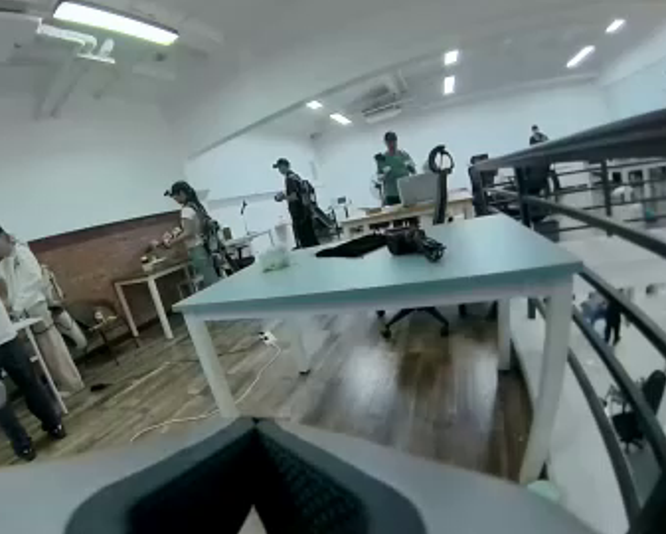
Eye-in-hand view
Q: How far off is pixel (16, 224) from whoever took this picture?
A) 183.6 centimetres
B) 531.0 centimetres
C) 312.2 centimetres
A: A
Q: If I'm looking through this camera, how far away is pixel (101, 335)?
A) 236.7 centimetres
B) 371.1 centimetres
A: A
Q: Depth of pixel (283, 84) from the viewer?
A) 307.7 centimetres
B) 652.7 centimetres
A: A
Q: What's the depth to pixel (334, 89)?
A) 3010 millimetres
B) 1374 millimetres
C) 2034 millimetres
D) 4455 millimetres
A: A
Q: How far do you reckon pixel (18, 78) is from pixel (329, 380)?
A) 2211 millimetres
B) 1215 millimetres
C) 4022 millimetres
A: C
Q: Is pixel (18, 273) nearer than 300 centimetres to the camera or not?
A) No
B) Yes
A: B
